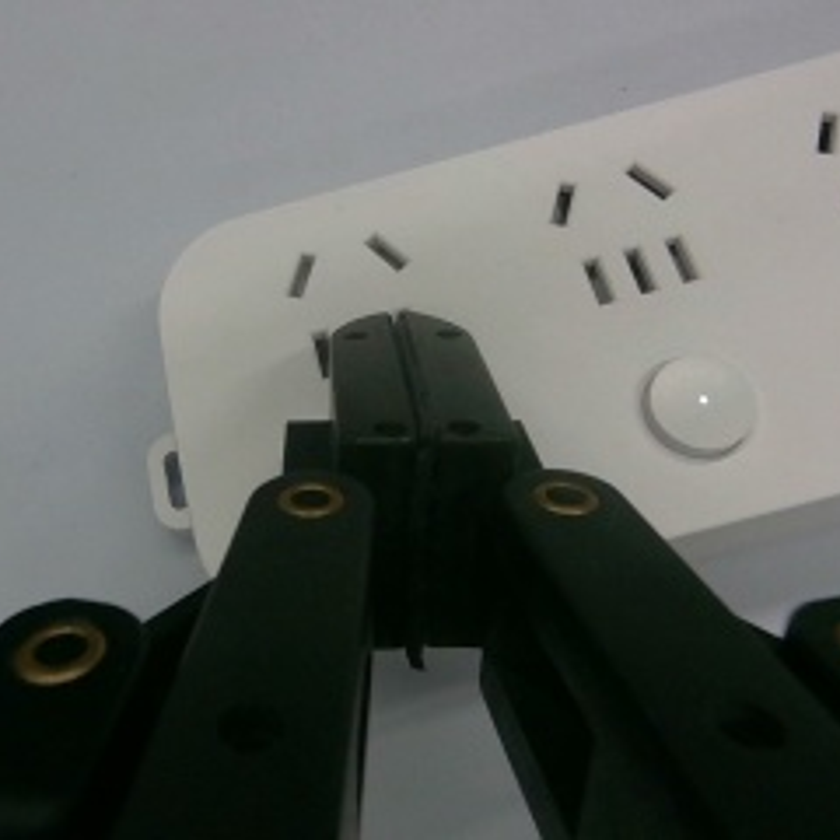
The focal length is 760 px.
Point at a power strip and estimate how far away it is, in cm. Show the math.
Position in the image: (757, 271)
Opposite edges: (598, 119), (715, 548)
Apparent span = sqrt((715 - 598)^2 + (548 - 119)^2) = 445 px
Physical span: about 6.9 cm
Distance from the camera = focal length * physical span / apparent span = 760 * 6.9 / 445 = 11.8 cm
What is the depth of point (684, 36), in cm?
16.4
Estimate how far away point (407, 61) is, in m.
0.17
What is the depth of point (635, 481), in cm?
10.2
